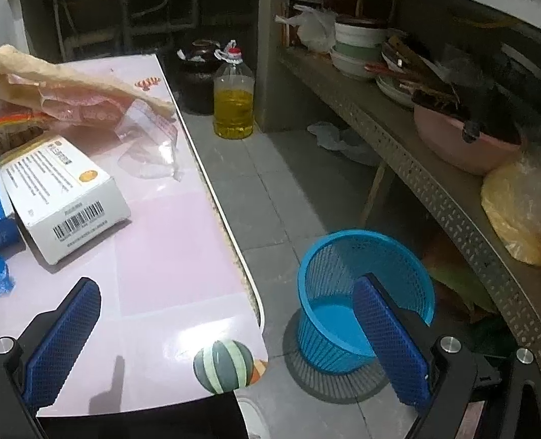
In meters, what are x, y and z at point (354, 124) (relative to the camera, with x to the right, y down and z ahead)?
(0.198, -0.212, 0.677)

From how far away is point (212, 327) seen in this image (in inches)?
6.26

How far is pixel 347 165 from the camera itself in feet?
3.655

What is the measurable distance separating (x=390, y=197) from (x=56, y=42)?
171.1 cm

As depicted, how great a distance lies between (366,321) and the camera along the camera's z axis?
0.102m

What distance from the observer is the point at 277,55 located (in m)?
1.003

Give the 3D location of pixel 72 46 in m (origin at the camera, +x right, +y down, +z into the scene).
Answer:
(-1.040, -0.928, 1.232)

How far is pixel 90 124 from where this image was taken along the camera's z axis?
241 mm

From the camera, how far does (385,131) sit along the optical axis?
579 mm

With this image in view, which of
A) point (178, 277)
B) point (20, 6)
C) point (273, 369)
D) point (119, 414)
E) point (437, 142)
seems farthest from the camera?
point (20, 6)

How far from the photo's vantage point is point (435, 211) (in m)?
0.483

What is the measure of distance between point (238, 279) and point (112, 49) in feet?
5.538

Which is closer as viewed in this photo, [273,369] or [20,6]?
[273,369]

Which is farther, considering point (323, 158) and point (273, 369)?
point (323, 158)

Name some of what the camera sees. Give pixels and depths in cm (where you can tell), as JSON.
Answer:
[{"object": "concrete shelf", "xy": [455, 189], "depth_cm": 45.7}, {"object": "dark jar", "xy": [197, 73], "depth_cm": 115.9}, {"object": "cooking oil bottle", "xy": [233, 98], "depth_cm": 109.8}, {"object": "blue mesh basket", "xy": [334, 324]}, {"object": "clear plastic bag", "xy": [151, 149]}]

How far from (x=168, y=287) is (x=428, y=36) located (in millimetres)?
1150

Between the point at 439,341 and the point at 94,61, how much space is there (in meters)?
0.646

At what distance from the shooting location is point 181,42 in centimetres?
133.6
